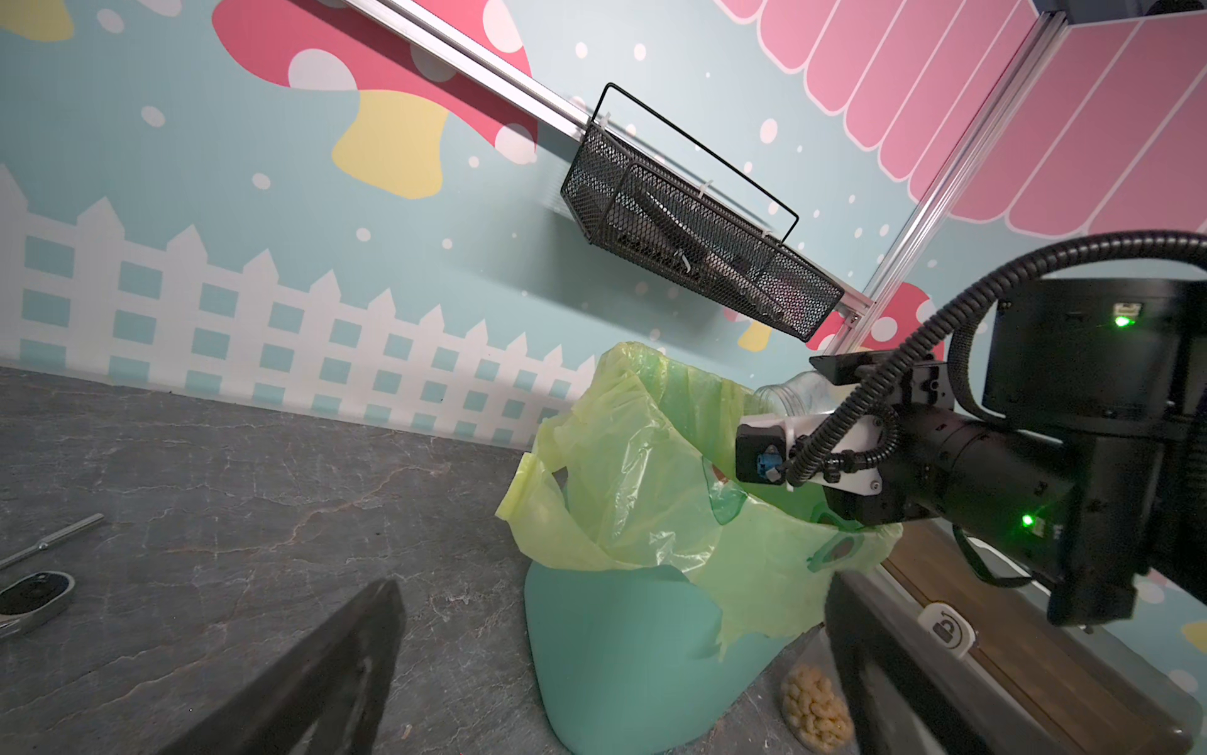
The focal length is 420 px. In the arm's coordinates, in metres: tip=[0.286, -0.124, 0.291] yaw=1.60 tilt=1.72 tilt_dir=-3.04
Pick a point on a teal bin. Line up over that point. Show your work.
Teal bin: at (639, 682)
Spot straight below the gripper: below the image
Error right in the image ≈ 0.108 m
Error up in the image ≈ 0.141 m
Image right, in the arm's axes = (cos(yaw), sin(yaw)) = (cos(1.60), sin(1.60)) = (-0.029, 1.000)
Image up, in the arm's axes = (-sin(yaw), cos(yaw)) = (-1.000, -0.029)
Move = error right × image right + error up × image up = 0.108 × (-0.029, 1.000) + 0.141 × (-1.000, -0.029) = (-0.144, 0.104) m
New position = tip + move = (0.286, -0.124) + (-0.144, 0.104) = (0.142, -0.020) m
Distance to move = √((-0.144)² + 0.104²) = 0.178 m
Lined up before moving (within 0.02 m)? 0.178 ≥ 0.02, so no
